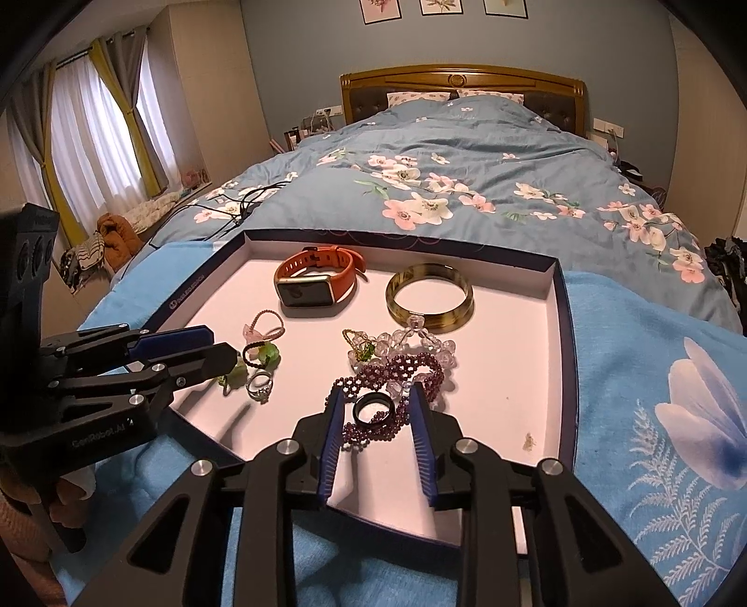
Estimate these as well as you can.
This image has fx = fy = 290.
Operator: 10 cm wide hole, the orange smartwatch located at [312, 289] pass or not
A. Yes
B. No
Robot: A. Yes
